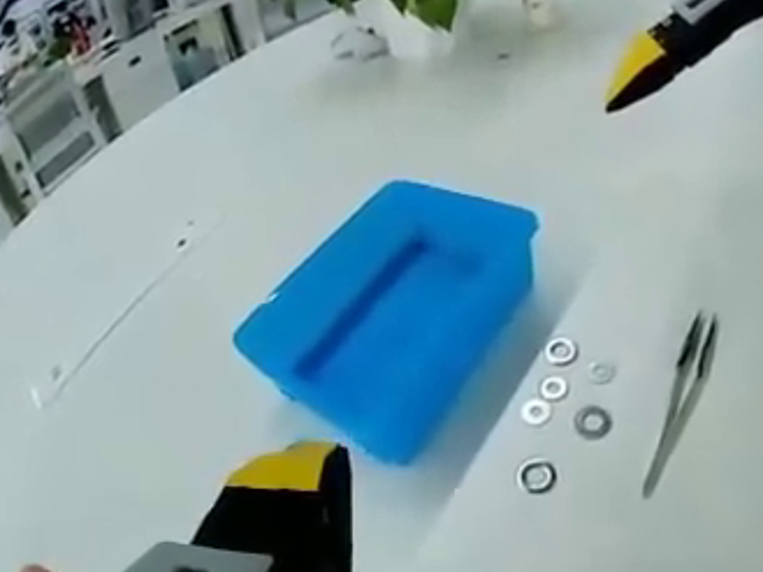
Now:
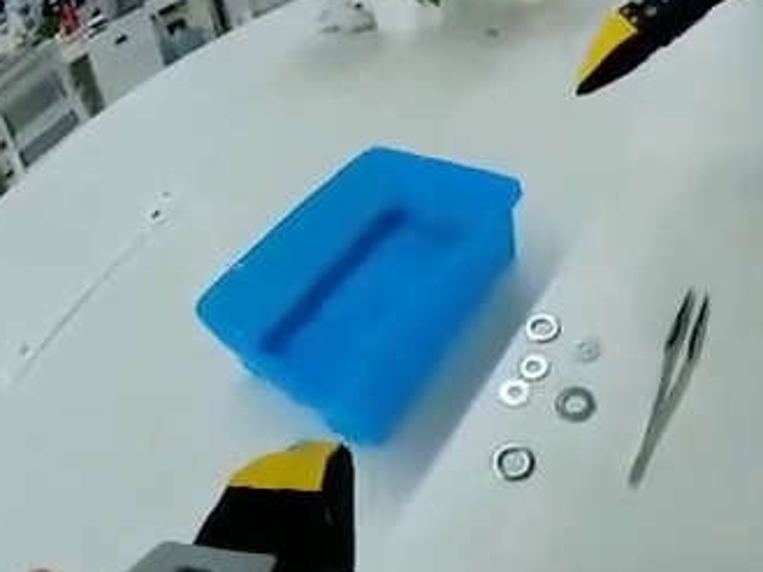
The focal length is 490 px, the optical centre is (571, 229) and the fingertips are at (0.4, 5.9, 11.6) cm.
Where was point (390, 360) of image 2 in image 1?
[420, 386]
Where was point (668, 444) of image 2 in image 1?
[679, 458]
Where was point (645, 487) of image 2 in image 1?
[658, 498]
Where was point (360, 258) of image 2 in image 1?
[386, 287]
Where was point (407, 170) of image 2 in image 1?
[428, 202]
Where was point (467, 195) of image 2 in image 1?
[487, 227]
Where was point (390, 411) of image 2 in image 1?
[419, 431]
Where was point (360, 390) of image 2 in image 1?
[391, 413]
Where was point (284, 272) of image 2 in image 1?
[315, 302]
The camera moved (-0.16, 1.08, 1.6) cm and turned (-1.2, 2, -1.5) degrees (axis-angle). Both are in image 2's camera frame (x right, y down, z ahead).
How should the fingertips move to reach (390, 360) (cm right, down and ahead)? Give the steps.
Same point in image 1: (420, 386)
Lens distortion: too large to triangulate
Depth by eye ≈ 20.1 cm
Right of the camera ≈ -8.0 cm
Down from the camera ≈ 5.8 cm
From the fingertips = (right, down, depth) - fingertips = (-8.0, 5.8, 20.1) - (0.4, 5.9, 11.6) = (-8.4, -0.1, 8.5) cm
Between the fingers? no
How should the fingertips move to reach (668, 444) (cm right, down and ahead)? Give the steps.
Same point in image 1: (679, 458)
Lens distortion: too large to triangulate
Depth by eye ≈ 21.2 cm
Right of the camera ≈ 4.5 cm
Down from the camera ≈ 10.2 cm
From the fingertips = (right, down, depth) - fingertips = (4.5, 10.2, 21.2) - (0.4, 5.9, 11.6) = (4.1, 4.3, 9.6) cm
Between the fingers? no
